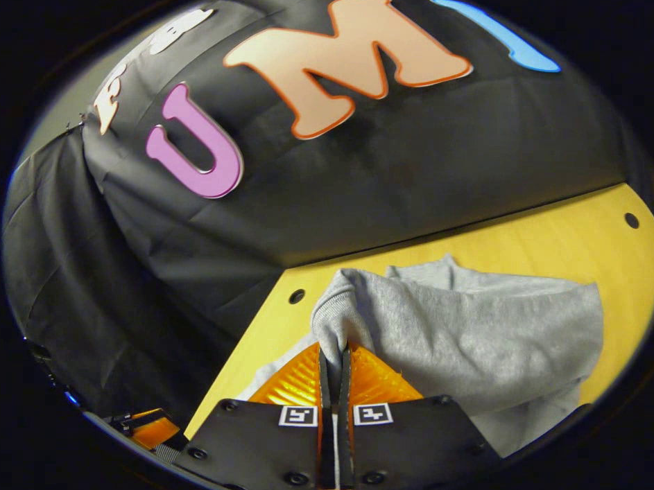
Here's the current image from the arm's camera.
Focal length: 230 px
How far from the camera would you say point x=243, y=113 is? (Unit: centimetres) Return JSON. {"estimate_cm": 34.3}
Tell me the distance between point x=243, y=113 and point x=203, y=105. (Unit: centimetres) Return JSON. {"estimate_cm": 11.0}
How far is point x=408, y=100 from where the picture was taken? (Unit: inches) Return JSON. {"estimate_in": 10.6}
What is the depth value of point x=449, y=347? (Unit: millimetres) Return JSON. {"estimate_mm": 161}
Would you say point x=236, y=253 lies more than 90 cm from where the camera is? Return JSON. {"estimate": false}
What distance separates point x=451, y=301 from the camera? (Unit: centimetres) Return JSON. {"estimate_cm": 21.6}
